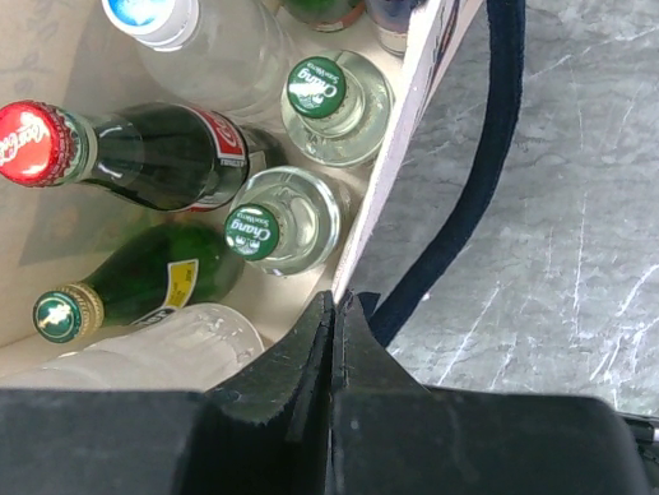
Estimate the camera's range to the spot at pixel column 639, row 171.
[1] 0.233 m [2] 0.153 m [3] 0.357 m
Answer:
[3]
Depth of the spot at pixel column 530, row 26 from the viewer?
[1] 0.356 m [2] 0.550 m
Answer:
[1]
What's the depth to the spot at pixel column 60, row 156?
[1] 1.073 m [2] 0.575 m [3] 0.165 m [4] 0.308 m
Answer:
[3]
What's the distance to the spot at pixel column 641, row 125 from the camera position?
[1] 0.352 m [2] 0.213 m
Answer:
[1]
How far is the spot at pixel column 218, row 101 from me, looking through this camera?
[1] 0.415 m [2] 0.664 m [3] 0.162 m [4] 0.259 m
Answer:
[4]
